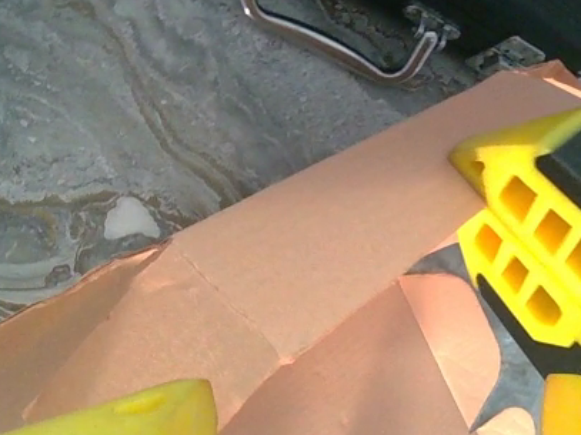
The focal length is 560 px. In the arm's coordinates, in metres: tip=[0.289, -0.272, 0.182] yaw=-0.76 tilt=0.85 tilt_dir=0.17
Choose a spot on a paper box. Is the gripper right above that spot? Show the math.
Paper box: at (350, 367)
Going straight down, the gripper lands at: (149, 351)
Gap right in the picture ≈ 0.092 m
Gap up in the picture ≈ -0.010 m
Picture right, in the arm's axes = (cos(yaw), sin(yaw)) = (cos(-0.76), sin(-0.76)) = (0.725, -0.689)
Picture up, in the arm's axes = (-sin(yaw), cos(yaw)) = (0.689, 0.725)
Move = gap right × picture right + gap up × picture up = 0.092 × (0.725, -0.689) + (-0.010) × (0.689, 0.725) = (0.060, -0.071) m
Target = tip + move = (0.289, -0.272) + (0.060, -0.071) = (0.349, -0.343) m
Length of the move = √(0.060² + (-0.071)²) = 0.093 m
Lined up (within 0.02 m)? 0.093 ≥ 0.02, so no
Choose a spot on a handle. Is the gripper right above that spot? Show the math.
Handle: at (433, 33)
Going straight down, the gripper lands at: (149, 351)
Gap right in the picture ≈ 0.122 m
Gap up in the picture ≈ 0.159 m
Picture right, in the arm's axes = (cos(yaw), sin(yaw)) = (cos(-0.76), sin(-0.76)) = (0.725, -0.689)
Picture up, in the arm's axes = (-sin(yaw), cos(yaw)) = (0.689, 0.725)
Move = gap right × picture right + gap up × picture up = 0.122 × (0.725, -0.689) + 0.159 × (0.689, 0.725) = (0.198, 0.031) m
Target = tip + move = (0.289, -0.272) + (0.198, 0.031) = (0.487, -0.241) m
Length of the move = √(0.198² + 0.031²) = 0.200 m
Lined up (within 0.02 m)? 0.200 ≥ 0.02, so no
